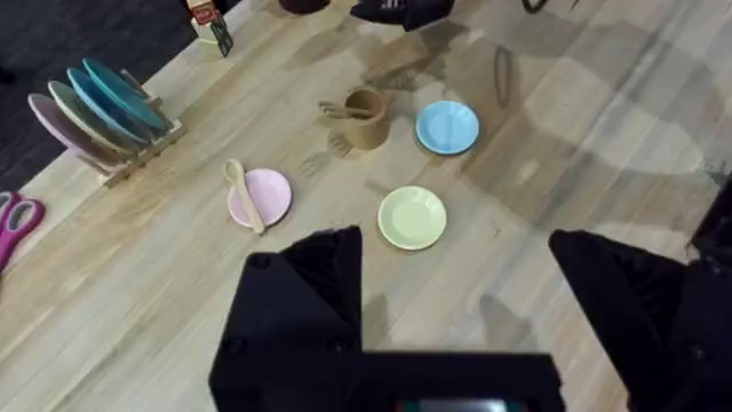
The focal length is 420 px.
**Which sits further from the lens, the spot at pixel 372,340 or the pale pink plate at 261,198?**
the pale pink plate at 261,198

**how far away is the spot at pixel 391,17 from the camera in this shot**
44.6 centimetres

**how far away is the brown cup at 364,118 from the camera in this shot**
52.5 centimetres

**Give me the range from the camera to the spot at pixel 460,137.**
52.9 centimetres

